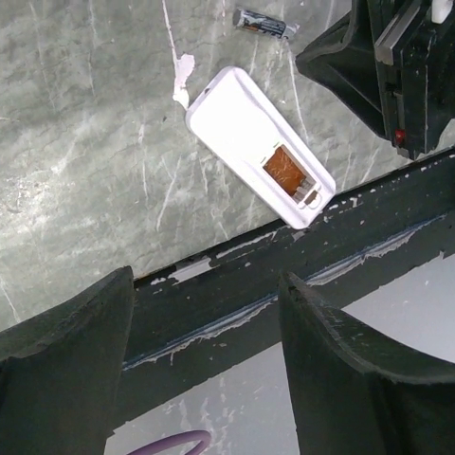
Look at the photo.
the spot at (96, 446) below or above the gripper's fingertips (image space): Below
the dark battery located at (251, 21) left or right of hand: Right
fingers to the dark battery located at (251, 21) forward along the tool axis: 17.5 centimetres
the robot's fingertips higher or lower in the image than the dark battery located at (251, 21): Lower
